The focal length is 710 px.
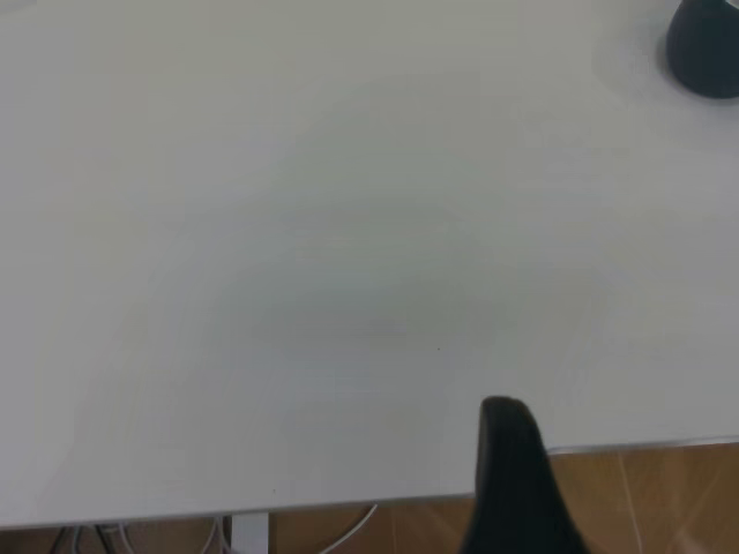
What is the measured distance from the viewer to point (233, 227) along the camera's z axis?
1.737 ft

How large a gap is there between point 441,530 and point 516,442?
1353 mm

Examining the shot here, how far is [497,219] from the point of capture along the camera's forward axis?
53.3cm

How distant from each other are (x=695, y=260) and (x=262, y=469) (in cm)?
33.9

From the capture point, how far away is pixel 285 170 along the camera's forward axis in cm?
55.2

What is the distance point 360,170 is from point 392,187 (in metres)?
0.029

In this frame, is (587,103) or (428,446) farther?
(587,103)

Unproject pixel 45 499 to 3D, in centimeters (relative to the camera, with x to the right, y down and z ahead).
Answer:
(-20.6, 13.3, 44.4)

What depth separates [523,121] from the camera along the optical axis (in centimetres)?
57.3

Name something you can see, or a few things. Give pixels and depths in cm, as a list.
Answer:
- grey cup (706, 47): 54.7 cm

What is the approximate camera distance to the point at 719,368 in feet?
1.579

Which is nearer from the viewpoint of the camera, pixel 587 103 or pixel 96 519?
pixel 96 519

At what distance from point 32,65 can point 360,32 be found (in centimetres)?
27.7

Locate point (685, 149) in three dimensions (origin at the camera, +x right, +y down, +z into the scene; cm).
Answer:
(24.2, -10.7, 56.0)

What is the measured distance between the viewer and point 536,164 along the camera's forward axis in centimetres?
55.4

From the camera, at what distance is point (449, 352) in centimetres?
48.6

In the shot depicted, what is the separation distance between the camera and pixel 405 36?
613mm

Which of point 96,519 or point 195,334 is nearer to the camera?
point 96,519
